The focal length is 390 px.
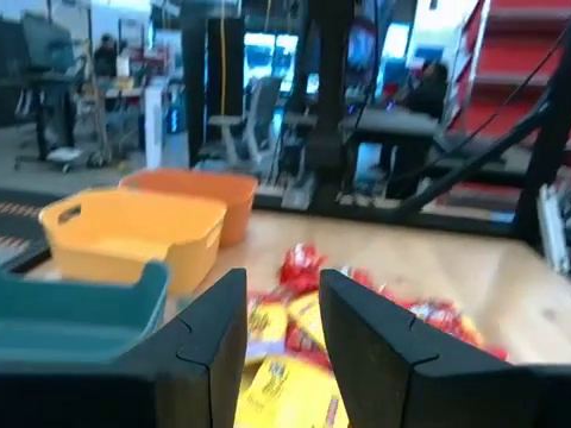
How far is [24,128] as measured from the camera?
4519 mm

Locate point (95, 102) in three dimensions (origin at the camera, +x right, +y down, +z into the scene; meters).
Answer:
(-2.072, -1.215, 4.053)

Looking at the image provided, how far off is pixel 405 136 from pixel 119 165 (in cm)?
389.3

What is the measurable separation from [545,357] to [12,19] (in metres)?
4.61

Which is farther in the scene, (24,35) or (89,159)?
(89,159)

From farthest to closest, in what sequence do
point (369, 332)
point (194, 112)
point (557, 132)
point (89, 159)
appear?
point (89, 159), point (194, 112), point (557, 132), point (369, 332)

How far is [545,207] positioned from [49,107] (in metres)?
4.74

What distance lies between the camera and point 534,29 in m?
2.15

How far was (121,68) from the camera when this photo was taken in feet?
13.35

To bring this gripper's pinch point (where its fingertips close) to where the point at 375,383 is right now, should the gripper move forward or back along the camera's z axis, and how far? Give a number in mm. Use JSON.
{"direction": "back", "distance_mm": 34}

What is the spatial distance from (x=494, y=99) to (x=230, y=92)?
209.8 cm

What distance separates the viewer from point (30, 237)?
2515mm

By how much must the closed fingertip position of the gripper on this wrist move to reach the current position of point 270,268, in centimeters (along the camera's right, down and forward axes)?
(-2.3, 5.4, 41.8)

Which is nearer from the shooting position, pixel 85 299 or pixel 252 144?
pixel 85 299

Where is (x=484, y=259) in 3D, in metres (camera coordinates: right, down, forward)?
(0.316, 0.073, 0.636)

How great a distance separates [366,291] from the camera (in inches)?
3.47

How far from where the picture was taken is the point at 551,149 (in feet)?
2.31

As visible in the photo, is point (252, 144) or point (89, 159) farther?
point (89, 159)

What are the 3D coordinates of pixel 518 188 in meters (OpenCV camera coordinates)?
(0.645, -0.071, 1.120)

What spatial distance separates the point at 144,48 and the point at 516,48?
11.584 feet

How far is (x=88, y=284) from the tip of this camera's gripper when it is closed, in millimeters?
332

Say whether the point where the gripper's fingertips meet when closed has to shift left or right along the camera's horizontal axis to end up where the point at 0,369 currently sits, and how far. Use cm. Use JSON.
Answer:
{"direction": "left", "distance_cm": 2.8}

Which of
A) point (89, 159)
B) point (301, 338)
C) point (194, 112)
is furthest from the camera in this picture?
point (89, 159)

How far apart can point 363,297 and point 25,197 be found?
3854mm

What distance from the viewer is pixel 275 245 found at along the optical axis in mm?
607

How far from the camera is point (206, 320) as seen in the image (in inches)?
2.83

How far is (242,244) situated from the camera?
59.9 centimetres
